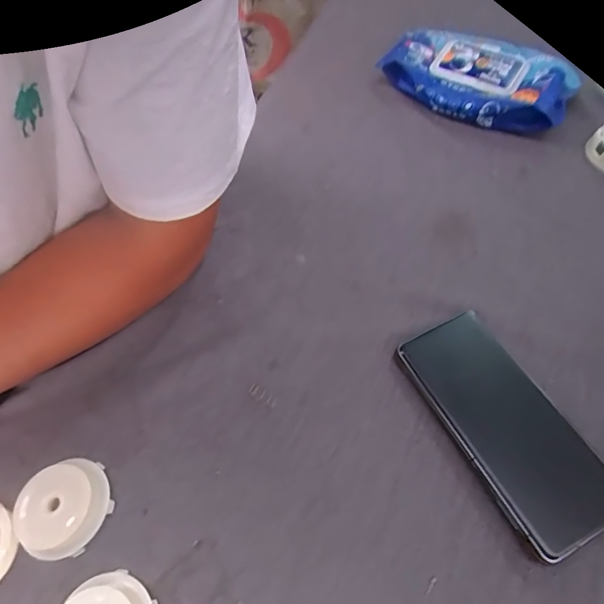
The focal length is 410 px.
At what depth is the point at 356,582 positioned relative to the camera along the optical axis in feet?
0.79

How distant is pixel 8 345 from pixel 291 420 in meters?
0.20

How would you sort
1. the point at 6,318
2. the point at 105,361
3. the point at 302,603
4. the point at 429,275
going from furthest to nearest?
the point at 429,275 > the point at 105,361 > the point at 6,318 > the point at 302,603

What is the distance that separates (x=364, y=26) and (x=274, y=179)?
0.20m

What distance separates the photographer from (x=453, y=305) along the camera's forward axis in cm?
33.5

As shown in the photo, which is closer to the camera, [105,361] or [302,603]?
[302,603]

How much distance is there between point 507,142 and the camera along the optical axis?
40.0 cm

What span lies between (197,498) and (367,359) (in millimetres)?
153

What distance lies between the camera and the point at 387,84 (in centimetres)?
45.6

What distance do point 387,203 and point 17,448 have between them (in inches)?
14.48

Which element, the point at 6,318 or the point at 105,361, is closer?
the point at 6,318

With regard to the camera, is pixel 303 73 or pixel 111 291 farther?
pixel 303 73

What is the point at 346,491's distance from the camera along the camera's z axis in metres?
0.26

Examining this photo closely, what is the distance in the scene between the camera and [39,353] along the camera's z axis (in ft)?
0.94

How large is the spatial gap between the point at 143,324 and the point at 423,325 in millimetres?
226

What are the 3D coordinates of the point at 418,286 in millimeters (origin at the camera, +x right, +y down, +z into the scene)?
(99, -13, 348)

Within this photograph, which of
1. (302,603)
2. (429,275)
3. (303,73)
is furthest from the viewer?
(303,73)

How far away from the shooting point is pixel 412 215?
15.72 inches

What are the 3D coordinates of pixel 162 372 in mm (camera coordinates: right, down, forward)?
(-108, 54, 316)

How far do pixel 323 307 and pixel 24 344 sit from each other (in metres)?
0.21

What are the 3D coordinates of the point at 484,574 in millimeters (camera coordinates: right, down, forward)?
(109, 163, 245)

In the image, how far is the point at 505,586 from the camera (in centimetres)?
24.1

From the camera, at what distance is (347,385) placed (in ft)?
0.99
